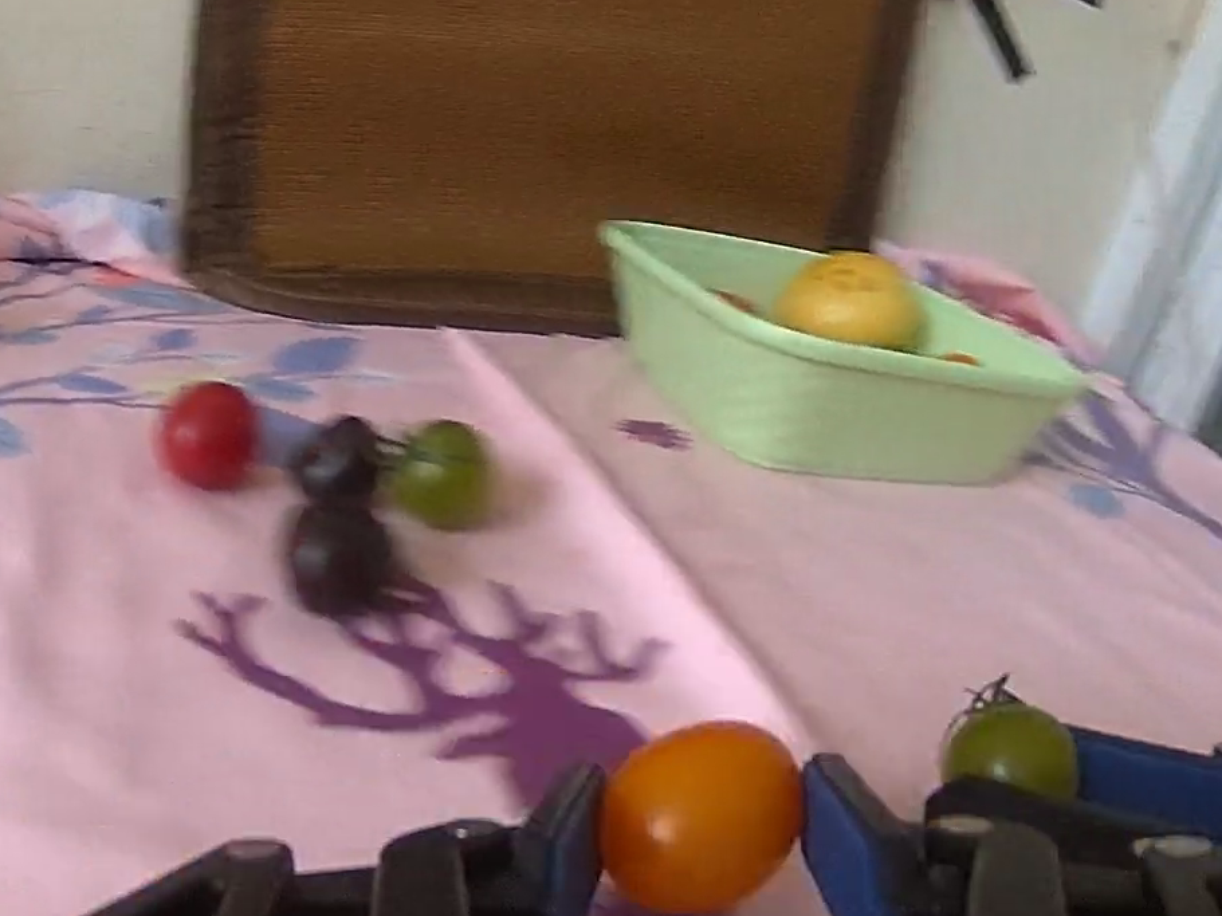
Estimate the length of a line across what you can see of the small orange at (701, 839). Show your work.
Physical size ~ 2.8 cm
Edge pixels: (701, 723), (701, 913)
Size in pixels = 913 - 723 = 190 px
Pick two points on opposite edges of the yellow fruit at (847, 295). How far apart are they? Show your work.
Physical size ~ 6.3 cm
Edge pixels: (790, 281), (923, 314)
Size in pixels = sqrt((923 - 790)**2 + (314 - 281)**2) = 137 px
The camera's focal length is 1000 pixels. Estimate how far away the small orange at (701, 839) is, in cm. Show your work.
Distance = focal length * physical size / size in pixels = 1000 * 2.8 / 190 = 14.7 cm
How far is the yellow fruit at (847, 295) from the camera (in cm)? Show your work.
Distance = focal length * physical size / size in pixels = 1000 * 6.3 / 137 = 46.0 cm
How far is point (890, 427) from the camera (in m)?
0.35
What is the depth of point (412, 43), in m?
0.41
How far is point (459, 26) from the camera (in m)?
0.42
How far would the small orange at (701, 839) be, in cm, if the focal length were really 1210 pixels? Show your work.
Distance = focal length * physical size / size in pixels = 1210 * 2.8 / 190 = 17.8 cm
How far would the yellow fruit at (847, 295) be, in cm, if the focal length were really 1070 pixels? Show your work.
Distance = focal length * physical size / size in pixels = 1070 * 6.3 / 137 = 49.2 cm
